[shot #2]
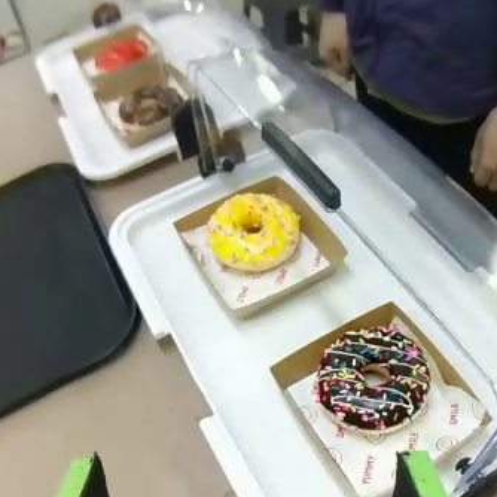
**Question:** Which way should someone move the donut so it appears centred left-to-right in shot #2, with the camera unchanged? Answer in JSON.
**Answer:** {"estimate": "left"}

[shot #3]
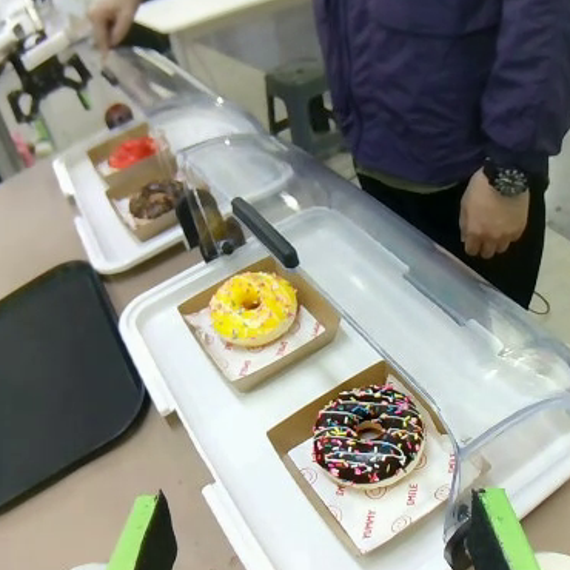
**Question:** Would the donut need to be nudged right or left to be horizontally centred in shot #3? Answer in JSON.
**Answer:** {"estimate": "left"}

